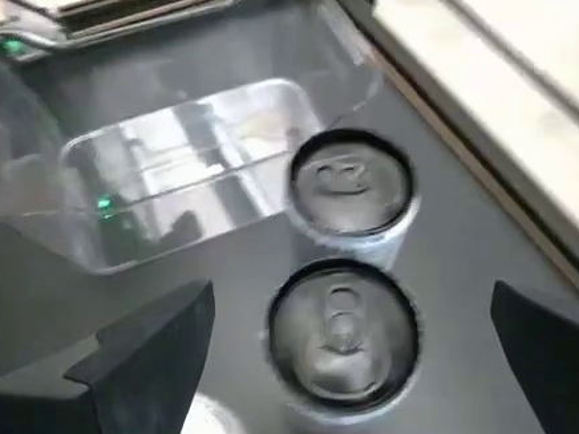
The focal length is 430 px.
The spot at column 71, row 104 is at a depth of 423 mm.
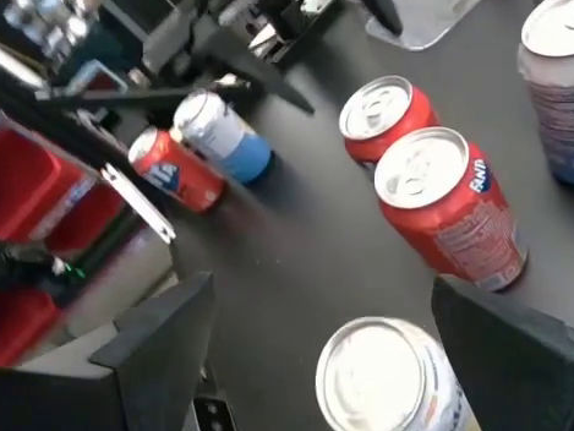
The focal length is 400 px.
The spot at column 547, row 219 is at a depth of 287 mm.
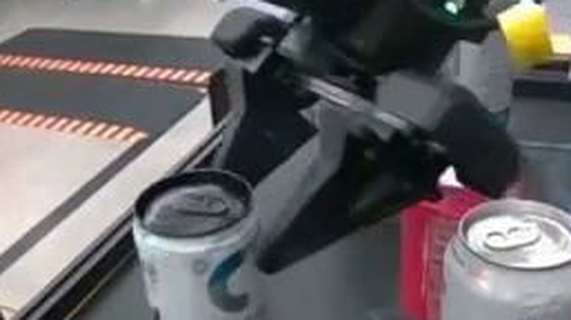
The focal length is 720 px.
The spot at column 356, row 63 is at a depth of 302 mm.
